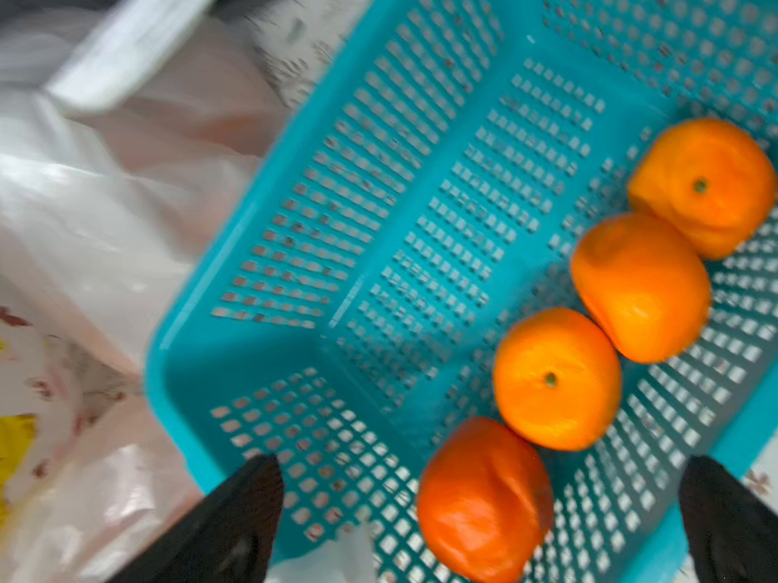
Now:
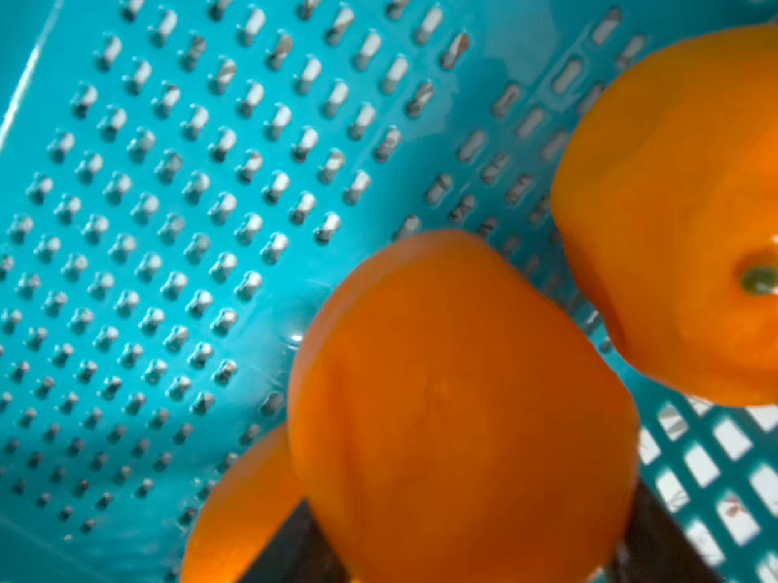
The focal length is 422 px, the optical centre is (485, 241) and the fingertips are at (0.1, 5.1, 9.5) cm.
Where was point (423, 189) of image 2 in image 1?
[575, 205]
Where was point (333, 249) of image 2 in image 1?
[533, 236]
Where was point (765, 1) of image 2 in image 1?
[697, 112]
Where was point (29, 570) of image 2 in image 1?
[371, 418]
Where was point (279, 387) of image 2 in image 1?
[506, 306]
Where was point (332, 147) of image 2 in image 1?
[537, 192]
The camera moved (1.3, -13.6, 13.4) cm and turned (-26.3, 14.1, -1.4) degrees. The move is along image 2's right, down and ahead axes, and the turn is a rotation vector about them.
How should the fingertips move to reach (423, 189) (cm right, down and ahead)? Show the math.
Match in image 1: (575, 205)
Lens distortion: small
With the camera's turn undone = (575, 205) rotated by (26.3, -14.1, 1.4) degrees = (477, -10)
Parallax in y = -10 - 189 = -199 px
Pixels from centre = -10 - 241 = -251 px
Depth = (focal length × move down - pixels from centre × move ahead) / parallax = (422 × (-13.6) - (-251) × 13.4) / (-199) = (-5739.2 - (-3363.4)) / (-199) = -2375.8 / (-199) = 11.9 cm
Right of the camera = (x - centre x) × depth / focal length = (423 - 485) × 11.9 / 422 = -1.7 cm
Down from the camera = (y - centre y) × depth / focal length = (189 - 241) × 11.9 / 422 = -1.5 cm
Offset = (right, down, depth) - fingertips = (-1.7, -1.5, 11.9) - (0.1, 5.1, 9.5) = (-1.8, -6.6, 2.4) cm
If I closed now, would that point be between the fingertips? no
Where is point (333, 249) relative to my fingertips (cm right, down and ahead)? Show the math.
Match in image 1: (533, 236)
Lens distortion: small
With the camera's turn undone = (533, 236) rotated by (26.3, -14.1, 1.4) degrees = (429, 25)
Parallax in y = 25 - 249 = -224 px
Pixels from centre = 25 - 241 = -216 px
Depth = (focal length × move down - pixels from centre × move ahead) / parallax = (422 × (-13.6) - (-216) × 13.4) / (-224) = (-5739.2 - (-2894.4)) / (-224) = -2844.8 / (-224) = 12.7 cm
Right of the camera = (x - centre x) × depth / focal length = (333 - 485) × 12.7 / 422 = -4.6 cm
Down from the camera = (y - centre y) × depth / focal length = (249 - 241) × 12.7 / 422 = 0.2 cm
Offset = (right, down, depth) - fingertips = (-4.6, 0.2, 12.7) - (0.1, 5.1, 9.5) = (-4.7, -4.9, 3.2) cm
If I closed now, would that point be between the fingertips? no
